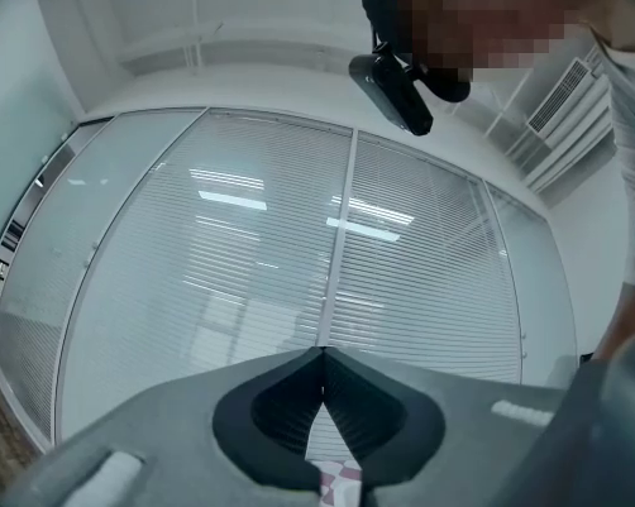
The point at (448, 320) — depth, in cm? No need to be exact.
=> 69 cm
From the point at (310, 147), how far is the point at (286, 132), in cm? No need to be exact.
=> 21 cm
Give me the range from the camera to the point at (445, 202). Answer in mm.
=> 1002 mm
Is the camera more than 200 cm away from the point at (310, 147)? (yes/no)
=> no
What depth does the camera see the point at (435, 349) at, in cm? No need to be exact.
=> 63 cm
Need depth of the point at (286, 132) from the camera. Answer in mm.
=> 1081 mm
